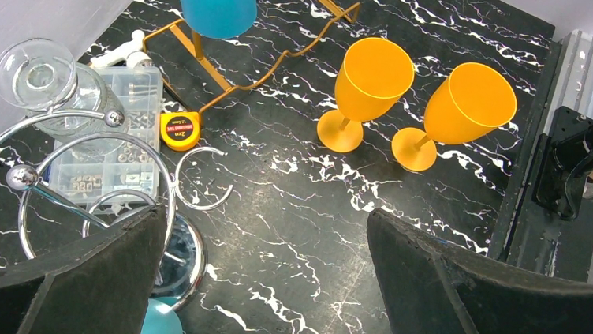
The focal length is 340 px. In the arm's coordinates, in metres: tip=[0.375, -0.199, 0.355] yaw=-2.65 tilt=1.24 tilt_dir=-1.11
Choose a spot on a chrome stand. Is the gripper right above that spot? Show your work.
Chrome stand: at (24, 182)
Where the gripper would land: (243, 273)
Offset right in the image ≈ -0.121 m
Offset up in the image ≈ 0.020 m
Image right, in the arm's axes = (cos(yaw), sin(yaw)) = (cos(-2.65), sin(-2.65)) = (-0.882, -0.472)
Image up, in the arm's axes = (-sin(yaw), cos(yaw)) = (0.472, -0.882)
Move = offset right × image right + offset up × image up = -0.121 × (-0.882, -0.472) + 0.020 × (0.472, -0.882) = (0.116, 0.039) m
Target = tip + move = (0.375, -0.199) + (0.116, 0.039) = (0.491, -0.160) m
Distance to move = √(0.116² + 0.039²) = 0.122 m
Lined up (within 0.02 m)? 0.122 ≥ 0.02, so no
